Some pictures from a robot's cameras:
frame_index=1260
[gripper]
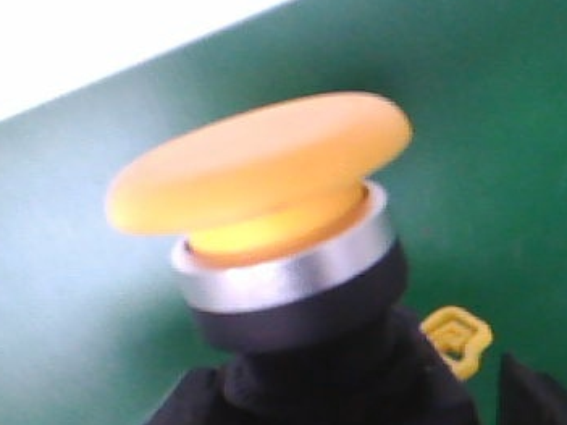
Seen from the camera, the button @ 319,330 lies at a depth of 10.3 centimetres.
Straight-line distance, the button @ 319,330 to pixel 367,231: 1.5 centimetres.
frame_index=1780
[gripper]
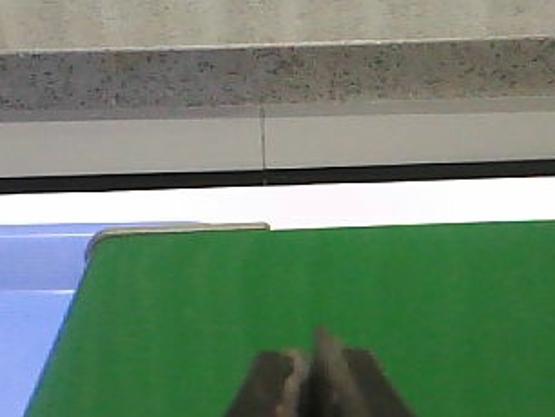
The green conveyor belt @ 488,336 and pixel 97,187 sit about 35.2 centimetres from each other.
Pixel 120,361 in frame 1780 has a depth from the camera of 31.5 centimetres.
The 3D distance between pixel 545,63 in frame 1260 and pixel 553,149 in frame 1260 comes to 1.8 centimetres.
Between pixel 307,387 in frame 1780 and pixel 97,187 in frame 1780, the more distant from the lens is pixel 97,187 in frame 1780.
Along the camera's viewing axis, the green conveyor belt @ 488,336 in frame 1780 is 31.3 centimetres out.
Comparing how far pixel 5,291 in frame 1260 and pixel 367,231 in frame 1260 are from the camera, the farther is pixel 5,291 in frame 1260.
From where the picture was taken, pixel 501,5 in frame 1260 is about 16.0 centimetres away.
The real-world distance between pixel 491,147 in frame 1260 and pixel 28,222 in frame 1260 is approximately 9.6 centimetres.
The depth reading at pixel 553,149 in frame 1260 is 16.3 centimetres.
